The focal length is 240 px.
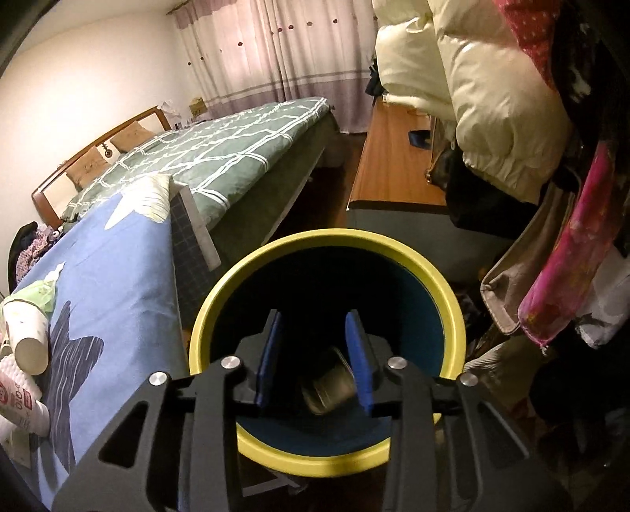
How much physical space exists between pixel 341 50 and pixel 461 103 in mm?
2820

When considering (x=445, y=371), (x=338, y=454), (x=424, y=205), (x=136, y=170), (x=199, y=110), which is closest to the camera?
(x=338, y=454)

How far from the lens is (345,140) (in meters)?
2.498

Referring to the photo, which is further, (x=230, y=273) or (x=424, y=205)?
(x=424, y=205)

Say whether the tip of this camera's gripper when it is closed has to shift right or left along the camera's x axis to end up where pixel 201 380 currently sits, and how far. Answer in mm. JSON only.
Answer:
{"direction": "left", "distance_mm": 36}

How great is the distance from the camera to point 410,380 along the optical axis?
66 millimetres

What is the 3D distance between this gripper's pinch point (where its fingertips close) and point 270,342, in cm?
4.4

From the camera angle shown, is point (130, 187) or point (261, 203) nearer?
point (130, 187)

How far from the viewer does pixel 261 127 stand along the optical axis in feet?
4.049

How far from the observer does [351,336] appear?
3.96 inches

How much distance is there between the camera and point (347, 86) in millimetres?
2206

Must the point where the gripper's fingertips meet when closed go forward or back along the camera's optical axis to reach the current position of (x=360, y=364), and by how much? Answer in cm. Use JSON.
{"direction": "back", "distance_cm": 4.8}

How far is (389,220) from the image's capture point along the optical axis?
1.759 ft

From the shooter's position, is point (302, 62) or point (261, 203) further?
point (302, 62)

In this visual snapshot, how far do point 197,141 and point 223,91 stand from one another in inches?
70.38

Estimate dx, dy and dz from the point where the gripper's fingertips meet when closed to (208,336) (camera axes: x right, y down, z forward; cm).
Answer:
(-10.0, 3.8, 7.7)

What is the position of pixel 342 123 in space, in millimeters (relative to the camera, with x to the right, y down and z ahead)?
(355, -1577, 2520)

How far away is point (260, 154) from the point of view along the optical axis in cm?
93.4

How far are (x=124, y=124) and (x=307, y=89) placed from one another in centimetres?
222.6

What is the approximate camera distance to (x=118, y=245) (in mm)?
254

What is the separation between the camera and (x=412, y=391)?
0.060m

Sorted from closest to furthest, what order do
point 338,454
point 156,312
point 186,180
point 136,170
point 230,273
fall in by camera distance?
point 338,454, point 156,312, point 230,273, point 186,180, point 136,170

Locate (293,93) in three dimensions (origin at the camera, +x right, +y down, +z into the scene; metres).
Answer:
(-0.223, -1.981, 2.422)

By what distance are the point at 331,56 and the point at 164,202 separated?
2763mm

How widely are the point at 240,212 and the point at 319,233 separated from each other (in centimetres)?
66.1

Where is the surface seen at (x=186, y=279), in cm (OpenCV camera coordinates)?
(-30.0, 5.1, 52.0)

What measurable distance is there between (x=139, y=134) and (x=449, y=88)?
9.944 ft
